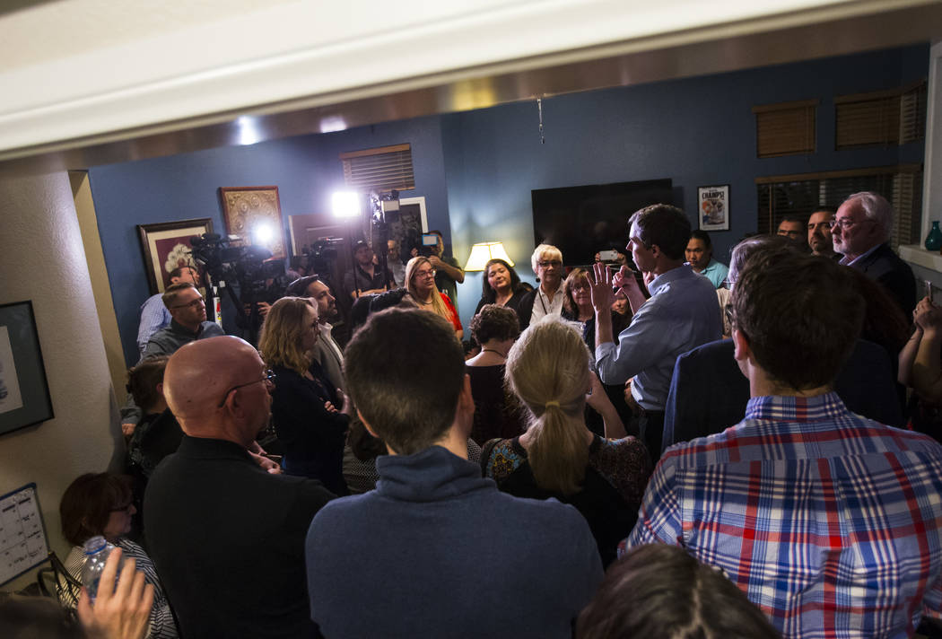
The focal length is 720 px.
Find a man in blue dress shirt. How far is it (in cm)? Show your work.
Pixel: (654, 316)
Opposite edges: (652, 457), (665, 205)
Size in the image = √((665 - 652)² + (457 - 205)²) = 252 px
Real size ≈ 93.2 cm
Distance = focal length × real size / size in the image = 720 × 93.2 / 252 = 266.3 cm
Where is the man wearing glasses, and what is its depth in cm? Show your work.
Pixel: (873, 246)
Opposite edges: (847, 198), (911, 317)
Size in the image = √((911 - 847)² + (317 - 198)²) = 135 px
Real size ≈ 56.9 cm
Distance = focal length × real size / size in the image = 720 × 56.9 / 135 = 303.5 cm
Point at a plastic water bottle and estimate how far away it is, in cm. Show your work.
Pixel: (96, 563)
Opposite edges: (91, 602), (100, 536)
Size in the image = √((100 - 91)² + (602 - 536)²) = 67 px
Real size ≈ 16.0 cm
Distance = focal length × real size / size in the image = 720 × 16.0 / 67 = 171.9 cm
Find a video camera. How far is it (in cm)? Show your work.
Pixel: (240, 266)
Opposite edges: (190, 240), (283, 289)
Size in the image = √((283 - 190)² + (289 - 240)²) = 105 px
Real size ≈ 63.6 cm
Distance = focal length × real size / size in the image = 720 × 63.6 / 105 = 436.1 cm
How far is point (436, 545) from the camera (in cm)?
134.2
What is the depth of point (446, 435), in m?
1.451
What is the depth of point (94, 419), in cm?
227.6
